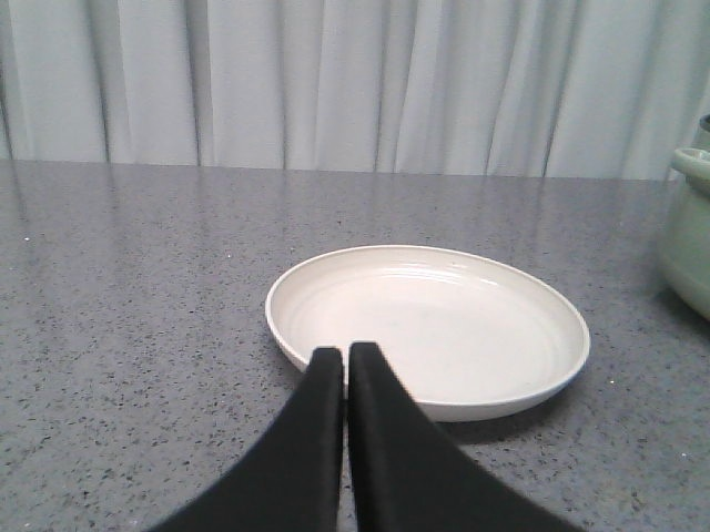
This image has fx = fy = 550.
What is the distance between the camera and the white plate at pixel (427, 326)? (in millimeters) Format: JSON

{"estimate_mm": 369}

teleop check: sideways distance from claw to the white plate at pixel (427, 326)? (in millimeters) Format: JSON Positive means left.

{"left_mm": -60}

